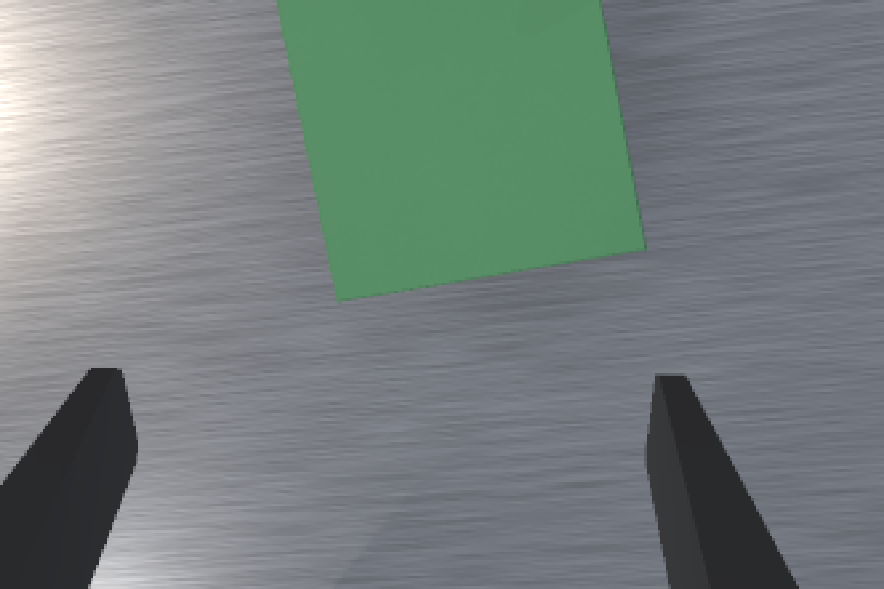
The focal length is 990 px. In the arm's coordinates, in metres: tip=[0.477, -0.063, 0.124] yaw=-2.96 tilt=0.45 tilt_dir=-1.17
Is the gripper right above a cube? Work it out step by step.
Cube: pixel (461, 118)
Going straight down, the gripper lands at: (476, 260)
Offset right in the picture ≈ 0.003 m
Offset up in the picture ≈ 0.036 m
Picture right, in the arm's axes = (cos(yaw), sin(yaw)) = (cos(-2.96), sin(-2.96)) = (-0.984, -0.181)
Picture up, in the arm's axes = (-sin(yaw), cos(yaw)) = (0.181, -0.984)
Move = offset right × picture right + offset up × picture up = 0.003 × (-0.984, -0.181) + 0.036 × (0.181, -0.984) = (0.004, -0.036) m
New position = tip + move = (0.477, -0.063) + (0.004, -0.036) = (0.481, -0.099) m
Distance to move = √(0.004² + (-0.036)²) = 0.036 m
Lined up (within 0.02 m)? 0.036 ≥ 0.02, so no
